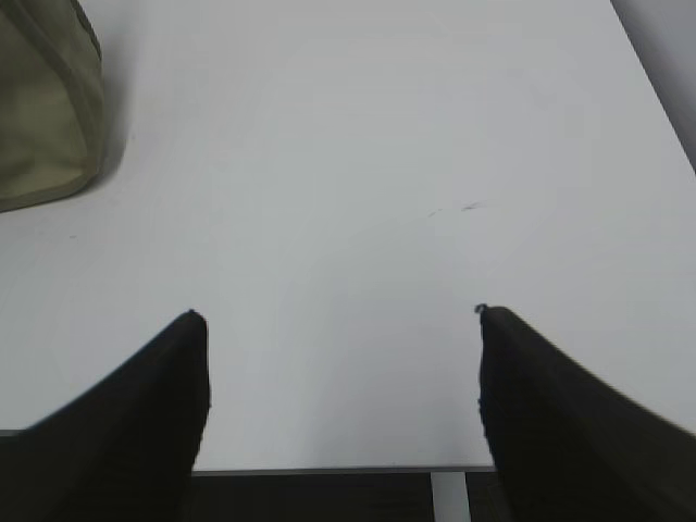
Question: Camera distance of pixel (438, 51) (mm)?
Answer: ~506 millimetres.

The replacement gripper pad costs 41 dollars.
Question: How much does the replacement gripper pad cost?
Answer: 41 dollars

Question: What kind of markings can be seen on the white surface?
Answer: Small dark scuffs

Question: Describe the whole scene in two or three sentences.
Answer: A mostly bare white surface, like a tabletop, fills the view, with a few small dark marks on it. An olive-coloured fabric item sits in the upper left corner. Two dark, blurry gripper fingers reach in from the bottom corners.

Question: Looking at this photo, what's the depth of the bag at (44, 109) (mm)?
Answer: ~379 millimetres.

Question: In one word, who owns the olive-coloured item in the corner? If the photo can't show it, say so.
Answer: Unknown

